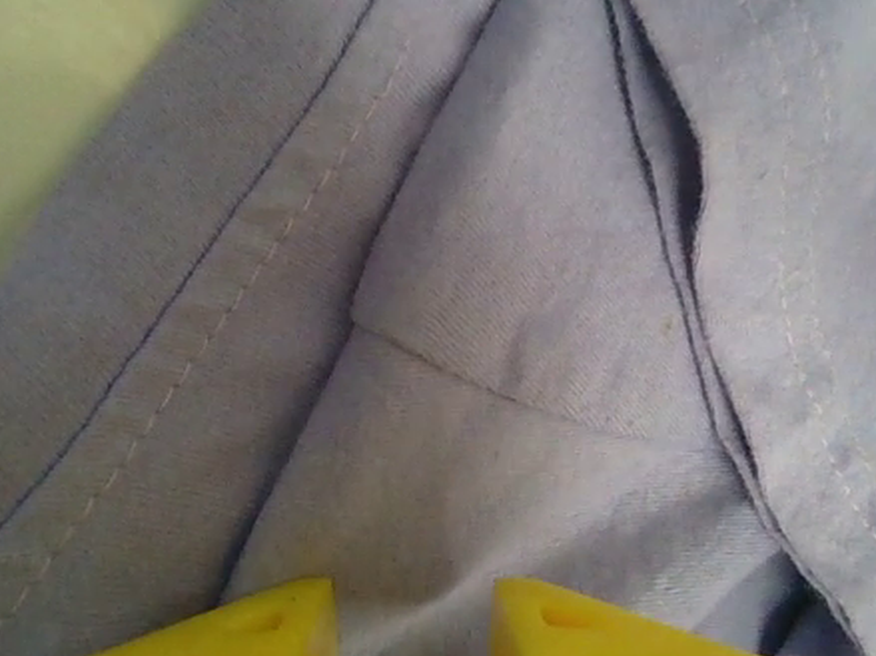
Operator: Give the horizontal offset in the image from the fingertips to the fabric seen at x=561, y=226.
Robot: Close to 18 millimeters to the right.
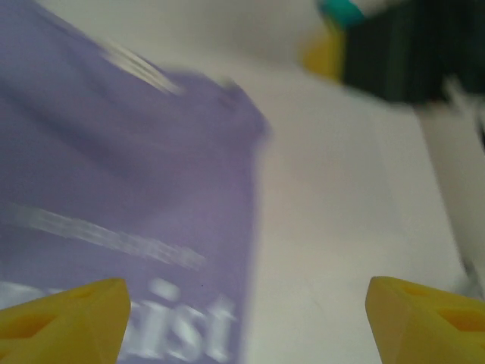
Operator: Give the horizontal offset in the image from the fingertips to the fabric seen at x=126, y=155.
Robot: Close to 89 millimeters to the left.
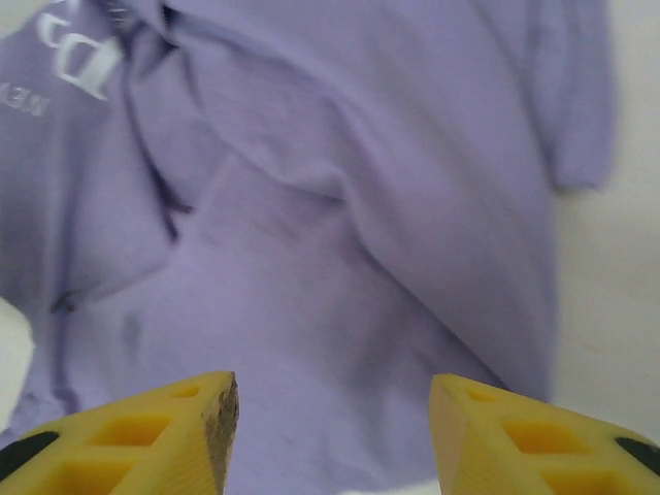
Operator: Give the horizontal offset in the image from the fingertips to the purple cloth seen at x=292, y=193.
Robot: Close to 17 millimeters to the left.
